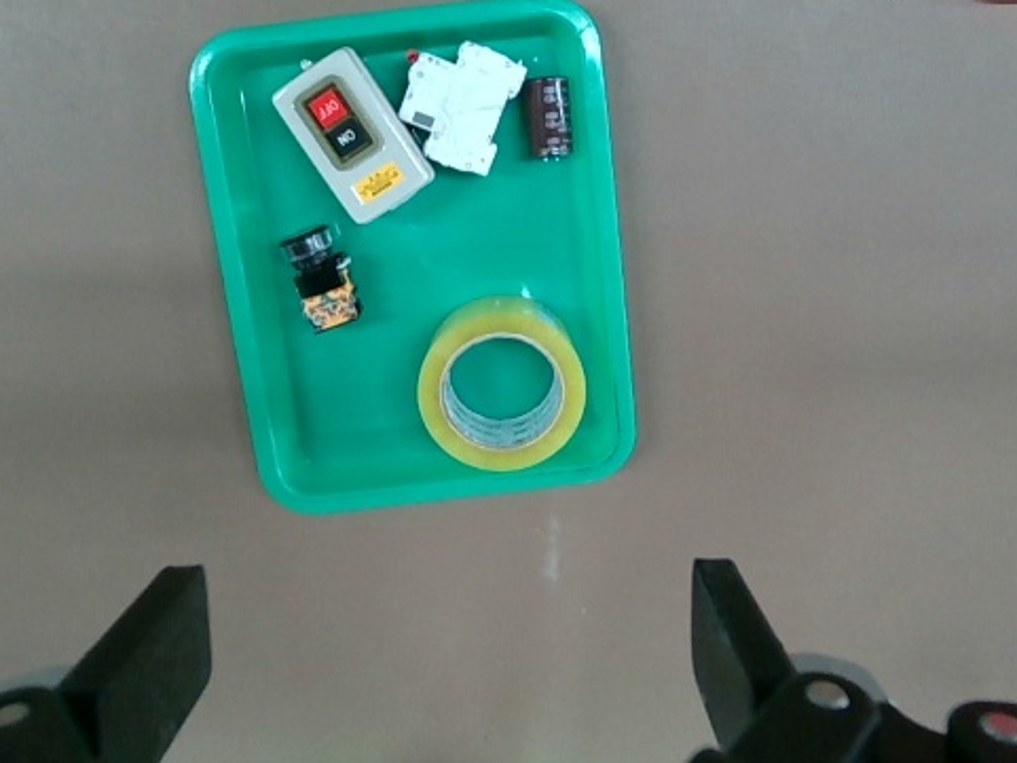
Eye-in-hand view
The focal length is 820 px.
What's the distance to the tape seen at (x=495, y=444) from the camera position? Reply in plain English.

Depth: 55 centimeters.

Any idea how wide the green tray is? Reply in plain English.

Best guess: 26 centimeters.

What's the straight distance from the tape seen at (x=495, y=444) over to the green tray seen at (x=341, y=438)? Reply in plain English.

Roughly 12 centimeters.

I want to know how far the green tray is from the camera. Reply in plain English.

I'd estimate 59 centimeters.

